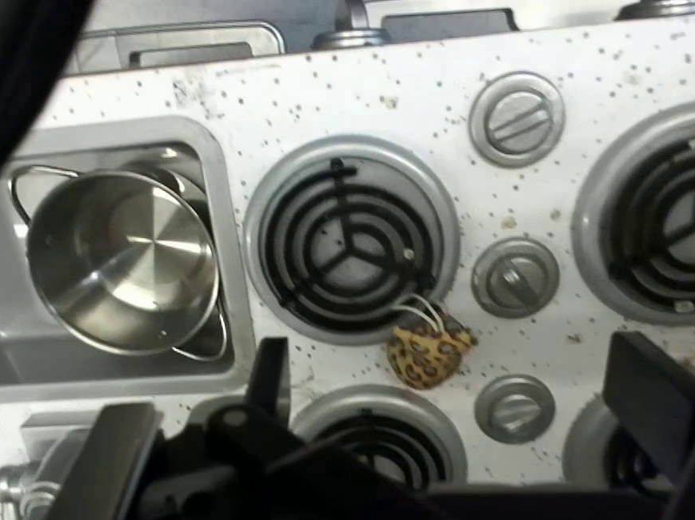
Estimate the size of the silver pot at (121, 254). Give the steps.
True size ≈ 13.4 cm
Edges: (28, 259), (217, 266)
Apparent size = √((217 − 28)² + (266 − 259)²) = 189 px
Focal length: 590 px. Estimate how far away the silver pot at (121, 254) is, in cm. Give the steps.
Distance = focal length × true size / apparent size = 590 × 13.4 / 189 = 41.8 cm
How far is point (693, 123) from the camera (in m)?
0.32
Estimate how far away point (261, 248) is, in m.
0.37
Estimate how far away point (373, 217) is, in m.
0.36
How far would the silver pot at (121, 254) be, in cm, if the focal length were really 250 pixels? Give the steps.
Distance = focal length × true size / apparent size = 250 × 13.4 / 189 = 17.7 cm
